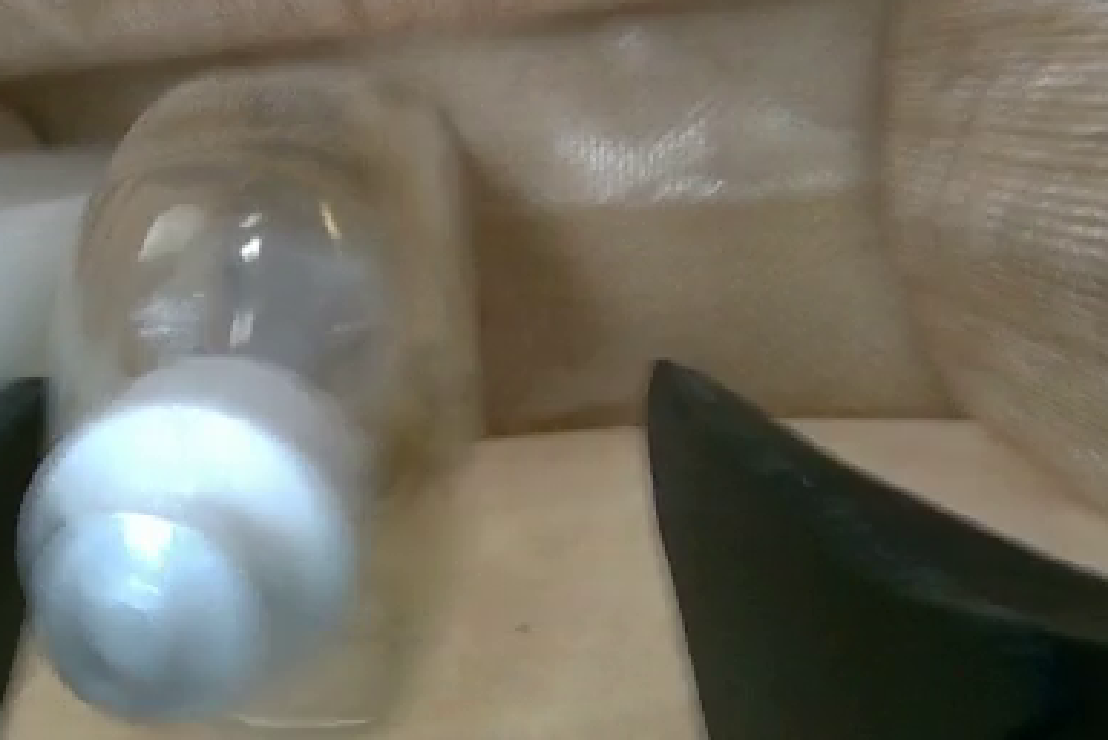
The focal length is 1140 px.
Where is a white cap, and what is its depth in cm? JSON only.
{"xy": [188, 528], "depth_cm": 9.1}
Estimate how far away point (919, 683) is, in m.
0.075
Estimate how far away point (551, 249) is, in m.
0.255
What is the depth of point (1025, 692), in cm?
6.3
